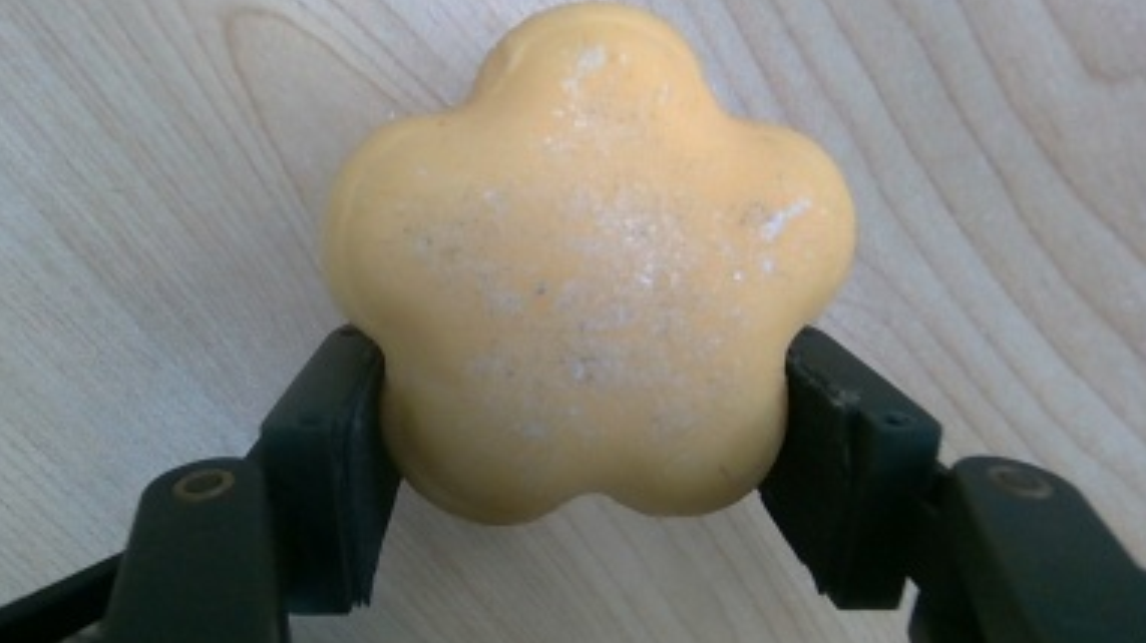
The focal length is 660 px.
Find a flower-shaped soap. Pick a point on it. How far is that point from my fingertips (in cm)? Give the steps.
Where the fingertips would meet: at (586, 380), depth ≈ 11.2 cm
Flower-shaped soap: at (591, 232), depth ≈ 6.8 cm
Ahead = object depth − fingertip depth = 6.8 − 11.2 = -4.4 cm
Right of the fingertips ≈ -0.3 cm
Down from the fingertips ≈ -1.8 cm
Total distance = √(ahead² + right² + down²) = √((-4.4)² + (-0.3)² + (-1.8)²) = 4.8 cm
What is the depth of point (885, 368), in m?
0.128
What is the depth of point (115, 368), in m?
0.113
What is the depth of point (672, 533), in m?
0.131
